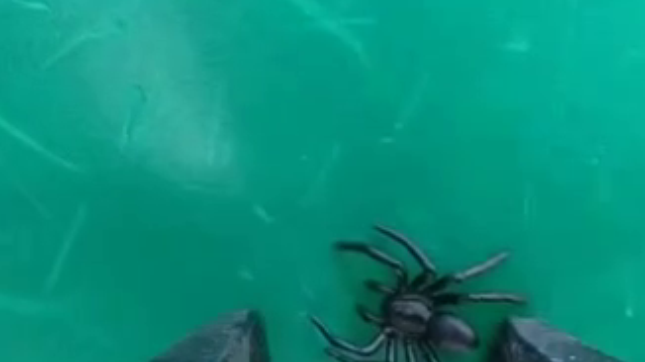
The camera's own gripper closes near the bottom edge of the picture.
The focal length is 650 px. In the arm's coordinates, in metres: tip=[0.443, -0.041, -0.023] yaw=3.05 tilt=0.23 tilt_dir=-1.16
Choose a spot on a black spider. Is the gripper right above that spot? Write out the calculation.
Black spider: at (412, 321)
Where the gripper would land: (387, 344)
Error right in the image: about 0.004 m
Error up in the image: about 0.007 m
Image right, in the arm's axes = (cos(yaw), sin(yaw)) = (cos(3.05), sin(3.05)) = (-0.996, 0.091)
Image up, in the arm's axes = (-sin(yaw), cos(yaw)) = (-0.091, -0.996)
Move = error right * image right + error up * image up = 0.004 * (-0.996, 0.091) + 0.007 * (-0.091, -0.996) = (-0.005, -0.007) m
New position = tip + move = (0.443, -0.041) + (-0.005, -0.007) = (0.438, -0.048) m
Length of the move = sqrt((-0.005)^2 + (-0.007)^2) = 0.009 m
Lined up (within 0.02 m)? 0.009 < 0.02, so yes
